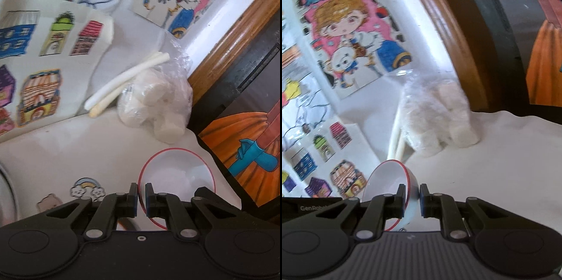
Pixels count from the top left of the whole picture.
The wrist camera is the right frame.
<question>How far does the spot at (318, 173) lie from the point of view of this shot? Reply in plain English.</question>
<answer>The estimated depth of the spot at (318, 173) from the camera is 32.3 centimeters.</answer>
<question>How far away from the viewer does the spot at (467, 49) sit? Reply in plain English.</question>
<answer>Seen from the camera, the spot at (467, 49) lies at a depth of 40.6 centimeters.</answer>
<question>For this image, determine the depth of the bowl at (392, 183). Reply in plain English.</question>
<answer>The camera depth at the bowl at (392, 183) is 18.4 centimeters.</answer>
